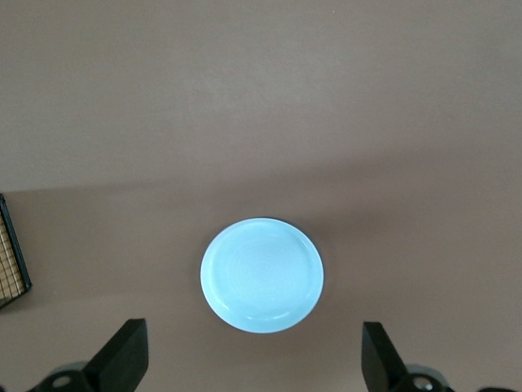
Query: Set the gripper width for the pale blue plate at (262, 274): how wide is it?
A. 365 millimeters
B. 189 millimeters
Result: B
Query: Could you estimate how far the pale blue plate at (262, 274) is from the camera?
A. 123 millimeters
B. 264 millimeters
C. 567 millimeters
Result: C
